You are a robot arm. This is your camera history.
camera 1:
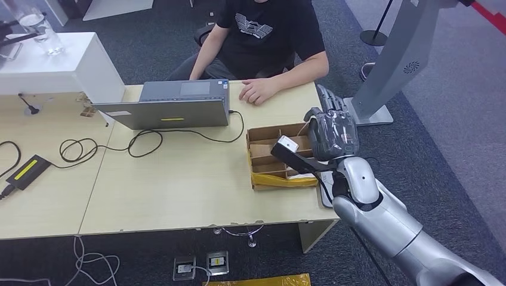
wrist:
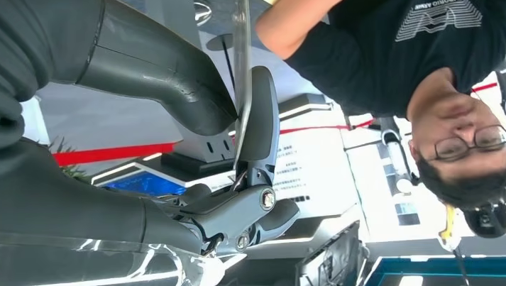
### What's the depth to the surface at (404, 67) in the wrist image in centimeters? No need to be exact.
Roughly 80 cm.

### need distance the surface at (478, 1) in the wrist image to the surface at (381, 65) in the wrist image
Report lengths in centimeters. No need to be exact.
Around 28 cm.

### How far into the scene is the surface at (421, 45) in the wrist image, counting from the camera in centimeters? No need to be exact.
Looks like 79 cm.

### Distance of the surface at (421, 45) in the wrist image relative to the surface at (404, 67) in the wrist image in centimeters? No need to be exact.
It comes to 7 cm.

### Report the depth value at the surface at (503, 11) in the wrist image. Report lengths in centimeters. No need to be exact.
Close to 80 cm.

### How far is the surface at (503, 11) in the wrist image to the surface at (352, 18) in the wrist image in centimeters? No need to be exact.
36 cm or so.

